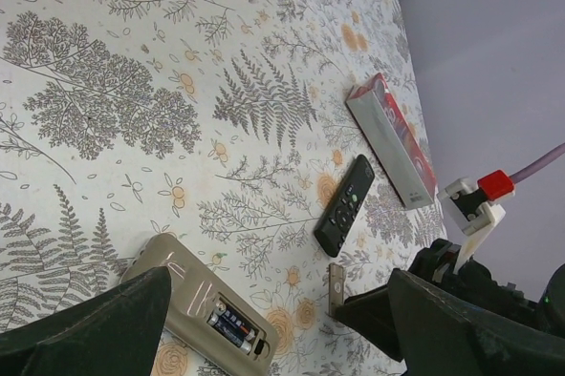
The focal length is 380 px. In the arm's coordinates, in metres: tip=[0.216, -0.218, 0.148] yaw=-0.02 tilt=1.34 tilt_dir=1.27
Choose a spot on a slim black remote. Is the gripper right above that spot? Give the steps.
Slim black remote: at (336, 221)
Where the gripper would land: (121, 305)
Offset right in the picture: about 0.207 m
Offset up in the picture: about 0.109 m
Picture right, in the arm's axes = (cos(yaw), sin(yaw)) = (cos(-0.02), sin(-0.02)) = (1.000, -0.020)
Picture up, in the arm's axes = (-sin(yaw), cos(yaw)) = (0.020, 1.000)
Move = offset right * picture right + offset up * picture up = 0.207 * (1.000, -0.020) + 0.109 * (0.020, 1.000) = (0.209, 0.105) m
Goal = tip + move = (0.216, -0.218) + (0.209, 0.105) = (0.425, -0.113) m
Distance to move = sqrt(0.209^2 + 0.105^2) = 0.234 m
Lined up (within 0.02 m)? 0.234 >= 0.02, so no
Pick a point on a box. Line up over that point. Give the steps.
Box: at (374, 109)
Where the gripper would land: (121, 305)
Offset right in the picture: about 0.265 m
Offset up in the picture: about 0.272 m
Picture right, in the arm's axes = (cos(yaw), sin(yaw)) = (cos(-0.02), sin(-0.02)) = (1.000, -0.020)
Picture up, in the arm's axes = (-sin(yaw), cos(yaw)) = (0.020, 1.000)
Move = offset right * picture right + offset up * picture up = 0.265 * (1.000, -0.020) + 0.272 * (0.020, 1.000) = (0.270, 0.267) m
Goal = tip + move = (0.216, -0.218) + (0.270, 0.267) = (0.486, 0.049) m
Distance to move = sqrt(0.270^2 + 0.267^2) = 0.380 m
Lined up already (within 0.02 m)? 0.380 >= 0.02, so no
